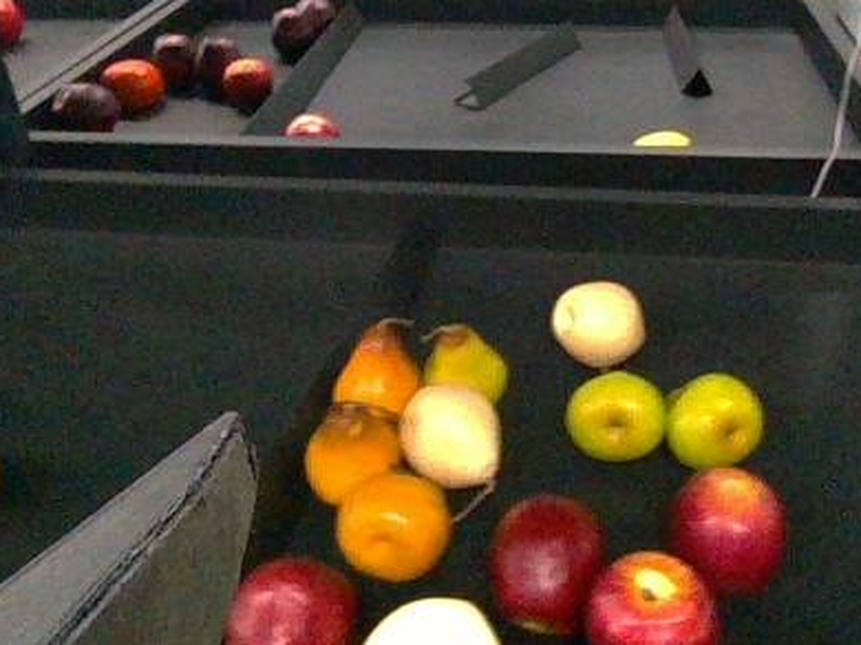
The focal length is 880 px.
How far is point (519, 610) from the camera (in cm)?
56.2
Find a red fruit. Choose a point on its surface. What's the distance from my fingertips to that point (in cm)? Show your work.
Where the fingertips would meet: at (591, 438), depth ≈ 10.0 cm
Red fruit: at (548, 540), depth ≈ 57.7 cm
Forward = object depth - fingertip depth = 57.7 - 10.0 = 47.7 cm
Right of the fingertips ≈ 0.9 cm
Down from the fingertips ≈ 17.4 cm
Straight-line distance = √(forward² + right² + down²) = √(47.7² + 0.9² + 17.4²) = 50.8 cm
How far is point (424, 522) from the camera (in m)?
0.602
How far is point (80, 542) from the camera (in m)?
0.077
